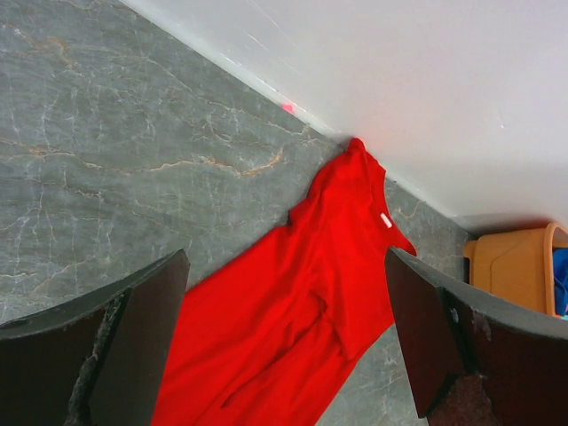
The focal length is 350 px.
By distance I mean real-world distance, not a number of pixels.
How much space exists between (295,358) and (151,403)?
33.7 cm

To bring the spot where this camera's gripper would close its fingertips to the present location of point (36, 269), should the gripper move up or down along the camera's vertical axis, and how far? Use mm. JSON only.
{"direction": "down", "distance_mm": 25}

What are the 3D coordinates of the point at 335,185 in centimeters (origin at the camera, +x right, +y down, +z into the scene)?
(6.5, -4.1, 48.8)

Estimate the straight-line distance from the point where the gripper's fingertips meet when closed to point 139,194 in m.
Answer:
0.235

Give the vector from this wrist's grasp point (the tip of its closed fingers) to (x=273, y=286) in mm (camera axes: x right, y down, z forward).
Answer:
(-16, 66, 262)

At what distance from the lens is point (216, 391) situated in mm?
354

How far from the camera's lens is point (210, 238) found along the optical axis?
0.377 meters

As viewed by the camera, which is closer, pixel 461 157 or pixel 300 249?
pixel 300 249

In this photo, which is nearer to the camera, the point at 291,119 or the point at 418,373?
the point at 418,373

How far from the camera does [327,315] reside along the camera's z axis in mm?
459

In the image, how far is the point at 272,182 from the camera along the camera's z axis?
1.444ft

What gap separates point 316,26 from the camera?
34.9cm

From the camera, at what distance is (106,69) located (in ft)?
1.071

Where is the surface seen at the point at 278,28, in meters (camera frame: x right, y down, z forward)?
(-0.011, -0.193, 0.359)

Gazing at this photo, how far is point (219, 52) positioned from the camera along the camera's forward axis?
406 millimetres

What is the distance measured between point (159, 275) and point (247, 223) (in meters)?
0.294

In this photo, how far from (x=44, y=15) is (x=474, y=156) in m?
0.550

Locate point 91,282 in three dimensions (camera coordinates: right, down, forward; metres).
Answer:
(-0.171, 0.059, 0.299)

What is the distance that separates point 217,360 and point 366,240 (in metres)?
0.278

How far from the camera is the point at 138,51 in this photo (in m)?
0.348

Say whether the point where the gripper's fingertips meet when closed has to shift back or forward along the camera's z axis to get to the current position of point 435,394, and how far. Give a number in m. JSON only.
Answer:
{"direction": "back", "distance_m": 0.050}

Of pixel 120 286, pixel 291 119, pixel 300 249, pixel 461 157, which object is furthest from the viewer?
pixel 461 157

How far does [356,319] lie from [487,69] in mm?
342

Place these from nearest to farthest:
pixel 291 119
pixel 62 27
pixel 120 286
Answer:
1. pixel 120 286
2. pixel 62 27
3. pixel 291 119

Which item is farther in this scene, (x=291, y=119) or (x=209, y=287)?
(x=291, y=119)

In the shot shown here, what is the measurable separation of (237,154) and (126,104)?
0.129 meters

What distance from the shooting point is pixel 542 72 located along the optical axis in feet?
1.163
